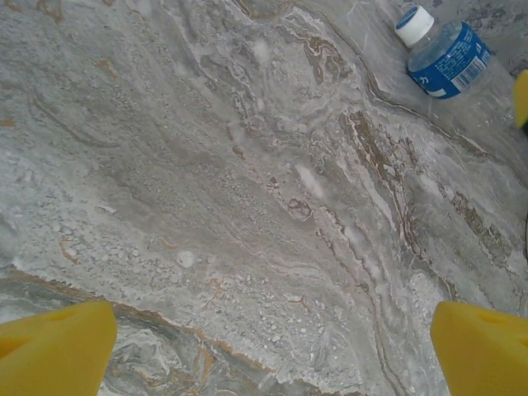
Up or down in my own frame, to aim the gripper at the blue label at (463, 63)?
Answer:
up
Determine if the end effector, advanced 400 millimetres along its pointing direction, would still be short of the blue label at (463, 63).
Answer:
no
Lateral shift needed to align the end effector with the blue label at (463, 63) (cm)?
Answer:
18.2 centimetres right
